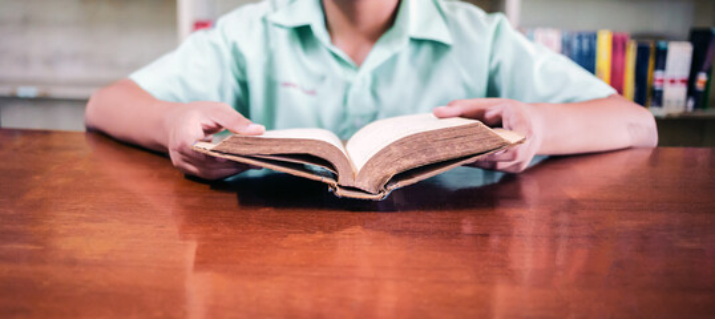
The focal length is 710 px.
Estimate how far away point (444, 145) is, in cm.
63.2
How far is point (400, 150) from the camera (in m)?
0.63
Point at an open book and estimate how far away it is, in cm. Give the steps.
Position in the image: (367, 152)
Opposite edges: (197, 149), (521, 141)
Size in the image = √((521 − 197)² + (149 − 141)²) = 324 px
True size ≈ 29.0 cm
Depth = focal length × true size / size in the image = 710 × 29.0 / 324 = 63.5 cm
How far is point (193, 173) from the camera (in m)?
0.71
